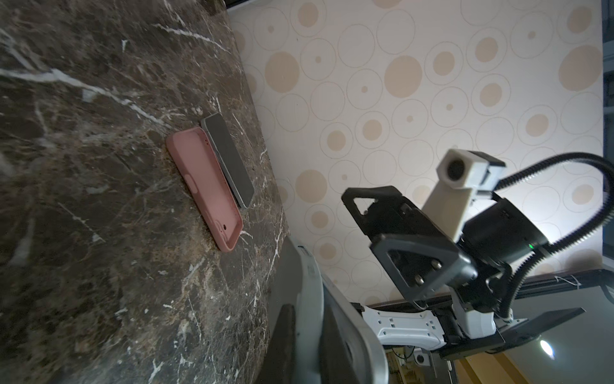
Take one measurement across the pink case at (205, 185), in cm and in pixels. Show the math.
True span ≈ 15.2 cm
Edges: (182, 131), (233, 247)
Span in pixels = sqrt((233 - 182)^2 + (247 - 131)^2) = 127 px
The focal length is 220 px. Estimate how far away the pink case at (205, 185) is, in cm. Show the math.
Distance = focal length * true span / span in pixels = 220 * 15.2 / 127 = 26.3 cm
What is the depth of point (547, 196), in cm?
65.3
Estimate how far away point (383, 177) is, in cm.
68.5
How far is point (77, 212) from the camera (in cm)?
13.6
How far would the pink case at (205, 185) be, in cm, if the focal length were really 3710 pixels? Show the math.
Distance = focal length * true span / span in pixels = 3710 * 15.2 / 127 = 444.0 cm
